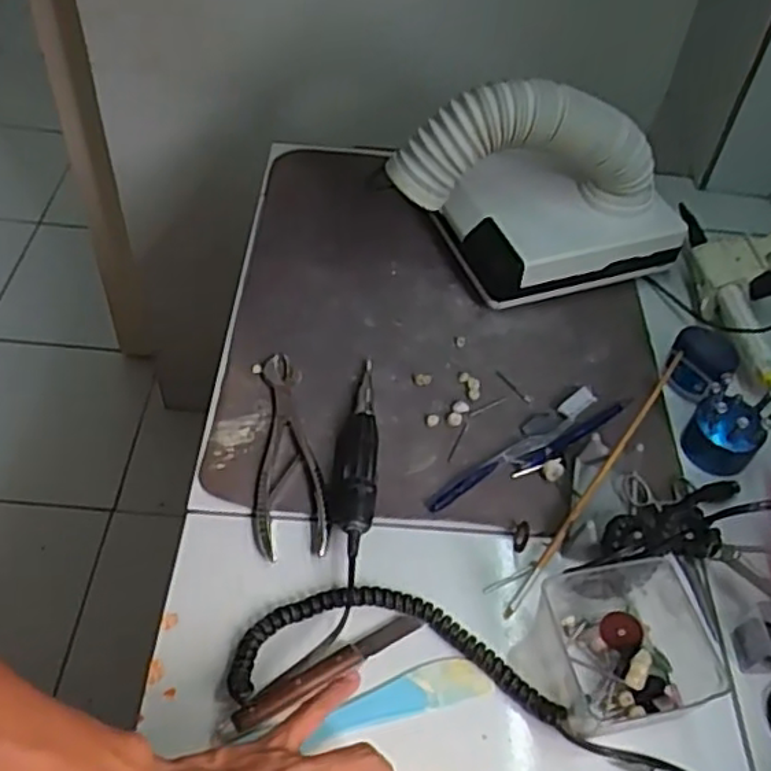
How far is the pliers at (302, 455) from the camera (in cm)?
64.4
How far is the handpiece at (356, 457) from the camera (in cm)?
63.6
